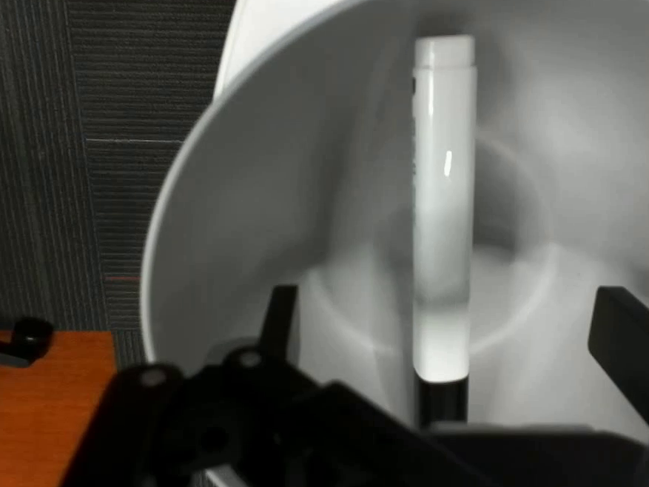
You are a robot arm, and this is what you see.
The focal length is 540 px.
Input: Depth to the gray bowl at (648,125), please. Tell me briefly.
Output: Roughly 15.8 cm from the viewpoint.
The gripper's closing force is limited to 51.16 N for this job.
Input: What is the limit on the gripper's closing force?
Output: 51.16 N
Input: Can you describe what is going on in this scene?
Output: A robot gripper with black fingers is positioned over a round, pale gray container. A white marker-like object with a black end is in view against the container. Dark ridged flooring and an orange-brown surface show on the left.
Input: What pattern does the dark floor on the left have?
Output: Thin ridged lines
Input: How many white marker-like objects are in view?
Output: There is one white marker-like object.
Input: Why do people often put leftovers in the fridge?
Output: The cold slows the growth of bacteria, so the food keeps longer.
